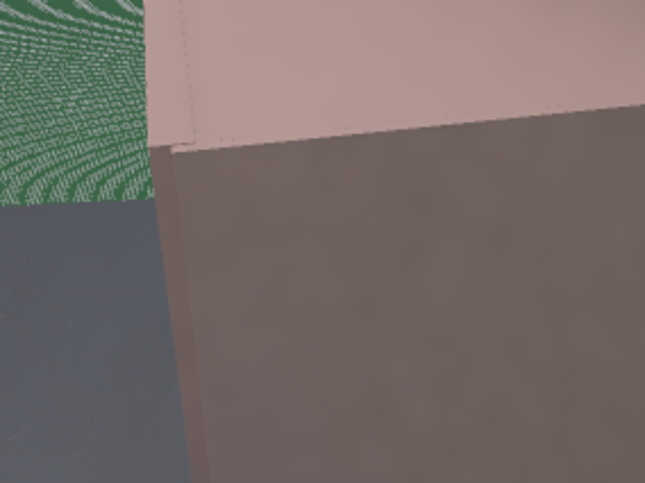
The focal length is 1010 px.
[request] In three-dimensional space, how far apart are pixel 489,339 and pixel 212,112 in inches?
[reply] 4.8 inches.
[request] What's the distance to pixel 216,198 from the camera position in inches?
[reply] 11.3 inches.
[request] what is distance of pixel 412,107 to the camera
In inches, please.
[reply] 11.5 inches.
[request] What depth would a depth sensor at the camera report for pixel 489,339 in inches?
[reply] 13.3 inches.
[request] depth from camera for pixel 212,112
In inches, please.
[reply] 11.5 inches.
